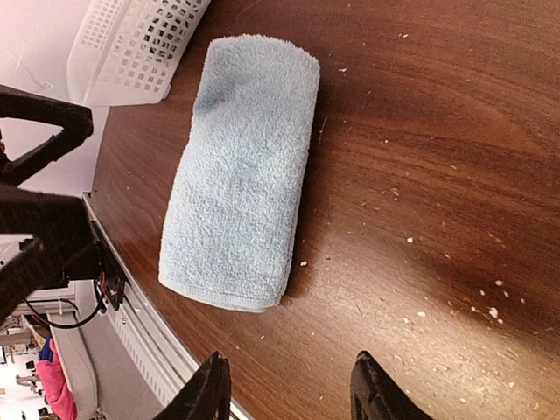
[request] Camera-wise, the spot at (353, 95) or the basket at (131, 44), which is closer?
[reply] the spot at (353, 95)
